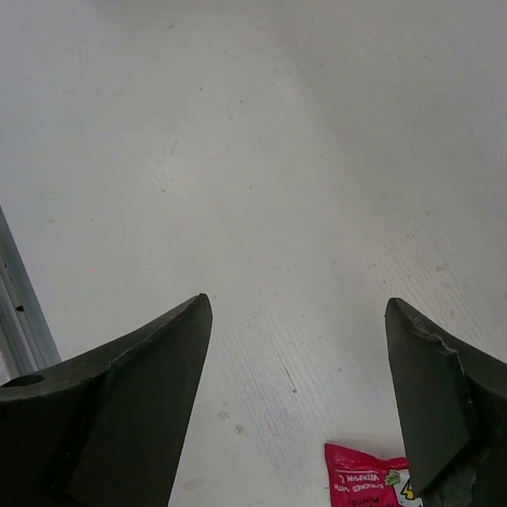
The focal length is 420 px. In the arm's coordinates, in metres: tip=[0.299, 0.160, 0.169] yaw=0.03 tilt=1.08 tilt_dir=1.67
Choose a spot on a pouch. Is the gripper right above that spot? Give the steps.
Pouch: pixel (371, 481)
Where the gripper would land: (336, 324)
Error right in the picture ≈ 0.022 m
Error up in the picture ≈ -0.100 m
Picture right, in the arm's axes = (cos(yaw), sin(yaw)) = (cos(0.03), sin(0.03)) = (1.000, 0.030)
Picture up, in the arm's axes = (-sin(yaw), cos(yaw)) = (-0.030, 1.000)
Move = error right × picture right + error up × picture up = 0.022 × (1.000, 0.030) + (-0.100) × (-0.030, 1.000) = (0.025, -0.099) m
Target = tip + move = (0.299, 0.160) + (0.025, -0.099) = (0.324, 0.061) m
Distance to move = √(0.025² + (-0.099)²) = 0.102 m
Lined up (within 0.02 m)? 0.102 ≥ 0.02, so no
